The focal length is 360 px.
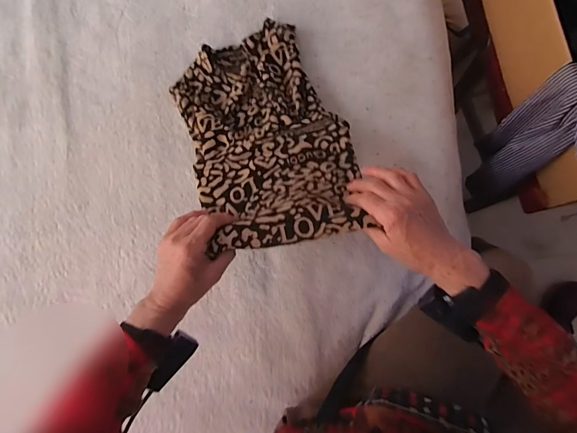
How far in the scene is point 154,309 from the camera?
0.410 metres

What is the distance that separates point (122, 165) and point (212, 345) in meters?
0.324

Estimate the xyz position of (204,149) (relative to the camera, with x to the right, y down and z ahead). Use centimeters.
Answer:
(-12.7, -10.2, 55.1)

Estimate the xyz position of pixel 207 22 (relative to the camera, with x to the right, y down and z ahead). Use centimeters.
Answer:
(-13.4, -32.4, 60.7)

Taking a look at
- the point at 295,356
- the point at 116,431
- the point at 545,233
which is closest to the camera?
the point at 116,431

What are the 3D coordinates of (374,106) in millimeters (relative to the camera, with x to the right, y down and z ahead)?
(136, -174, 562)

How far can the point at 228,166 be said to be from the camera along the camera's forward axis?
50.8cm

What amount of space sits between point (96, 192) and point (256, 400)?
0.418 meters

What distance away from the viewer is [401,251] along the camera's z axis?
1.311 feet

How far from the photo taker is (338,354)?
55.7 cm

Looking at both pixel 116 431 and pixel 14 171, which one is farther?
pixel 14 171

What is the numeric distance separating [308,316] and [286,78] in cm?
37.1

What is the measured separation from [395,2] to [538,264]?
91.5 cm

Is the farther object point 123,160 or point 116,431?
point 123,160

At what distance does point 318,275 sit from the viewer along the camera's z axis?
0.556 metres

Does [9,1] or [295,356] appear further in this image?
[9,1]

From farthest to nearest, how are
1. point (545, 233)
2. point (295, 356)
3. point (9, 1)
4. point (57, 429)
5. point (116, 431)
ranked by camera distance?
point (545, 233), point (9, 1), point (295, 356), point (116, 431), point (57, 429)

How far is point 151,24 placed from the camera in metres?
0.613

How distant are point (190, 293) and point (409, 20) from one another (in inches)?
21.03

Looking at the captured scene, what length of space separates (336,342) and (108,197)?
0.432 meters

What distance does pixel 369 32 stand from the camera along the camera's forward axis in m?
0.574

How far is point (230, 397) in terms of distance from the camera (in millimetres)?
553

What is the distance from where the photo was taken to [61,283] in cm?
59.0
